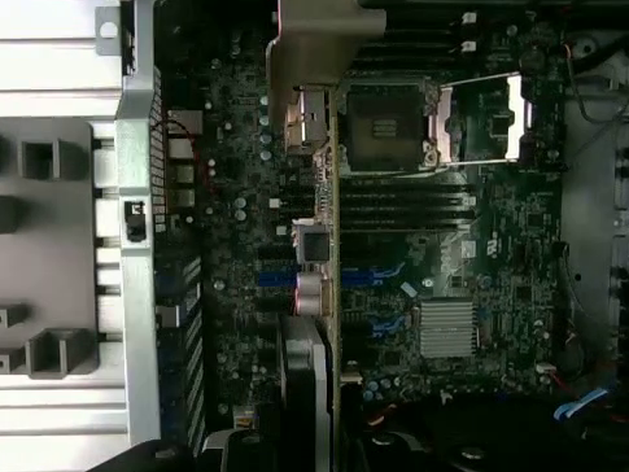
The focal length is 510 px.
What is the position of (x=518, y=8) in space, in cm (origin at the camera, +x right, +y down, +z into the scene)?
(15.5, -17.4, 40.4)

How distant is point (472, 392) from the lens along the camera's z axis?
1.382ft

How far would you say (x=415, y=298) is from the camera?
1.351 feet

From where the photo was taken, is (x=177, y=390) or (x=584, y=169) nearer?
(x=177, y=390)

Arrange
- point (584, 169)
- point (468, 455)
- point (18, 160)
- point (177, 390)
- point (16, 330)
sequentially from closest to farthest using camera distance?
point (468, 455) → point (177, 390) → point (18, 160) → point (16, 330) → point (584, 169)

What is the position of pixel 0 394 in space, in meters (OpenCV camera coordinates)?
(-0.264, 0.134, 0.405)

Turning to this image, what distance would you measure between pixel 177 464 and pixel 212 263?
12.14 inches

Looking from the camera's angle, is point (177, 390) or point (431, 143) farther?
point (431, 143)

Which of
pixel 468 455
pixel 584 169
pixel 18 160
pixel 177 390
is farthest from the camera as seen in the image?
pixel 584 169

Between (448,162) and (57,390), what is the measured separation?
366 mm

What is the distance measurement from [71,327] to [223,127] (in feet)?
0.671

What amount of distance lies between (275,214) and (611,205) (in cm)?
27.9

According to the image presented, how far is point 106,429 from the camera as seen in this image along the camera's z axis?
414 mm

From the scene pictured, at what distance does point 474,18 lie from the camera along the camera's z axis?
0.386m

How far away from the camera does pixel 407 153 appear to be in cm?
40.2

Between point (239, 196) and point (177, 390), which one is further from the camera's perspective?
point (239, 196)

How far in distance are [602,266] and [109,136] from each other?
0.419m

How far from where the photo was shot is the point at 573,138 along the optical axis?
42.3 cm

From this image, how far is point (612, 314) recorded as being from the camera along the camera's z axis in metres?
0.439

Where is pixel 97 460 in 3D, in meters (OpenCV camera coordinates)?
(-0.184, 0.191, 0.413)

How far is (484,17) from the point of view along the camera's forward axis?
1.302ft

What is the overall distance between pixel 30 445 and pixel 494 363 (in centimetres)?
39.3

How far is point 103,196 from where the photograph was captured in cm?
40.5
